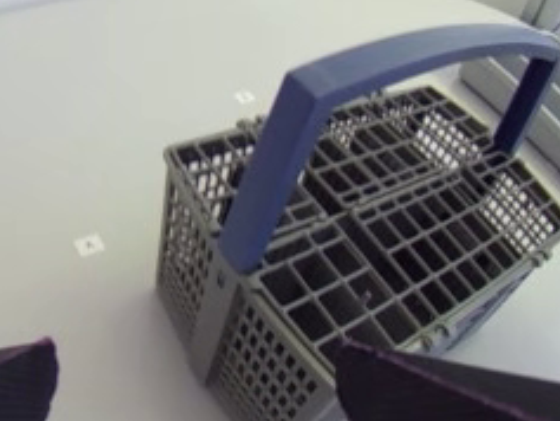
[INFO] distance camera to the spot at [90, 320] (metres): 0.32
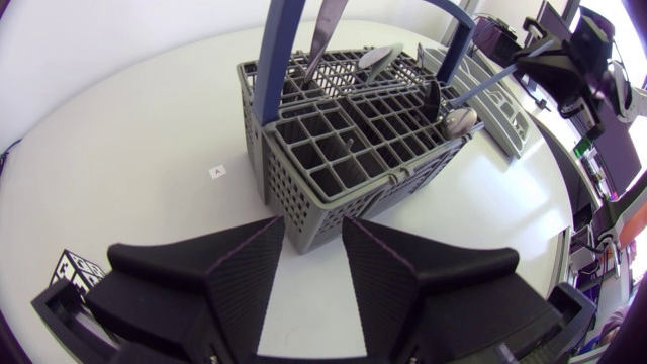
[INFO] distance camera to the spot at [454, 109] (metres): 0.20
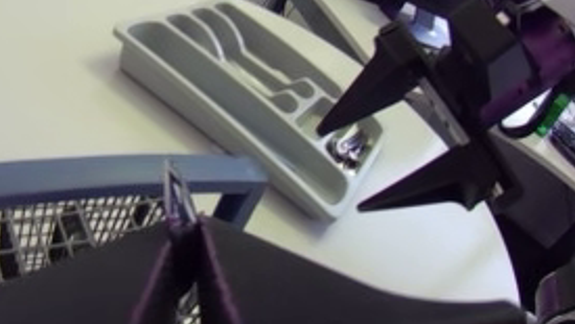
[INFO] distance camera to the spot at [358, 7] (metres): 1.35
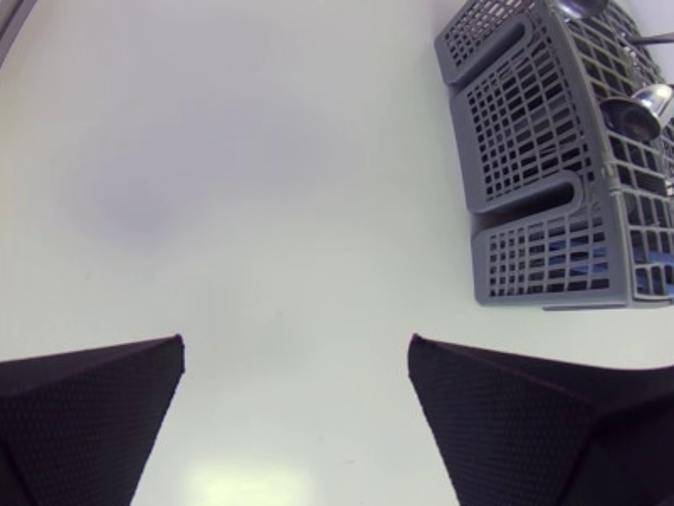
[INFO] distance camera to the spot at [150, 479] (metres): 0.17
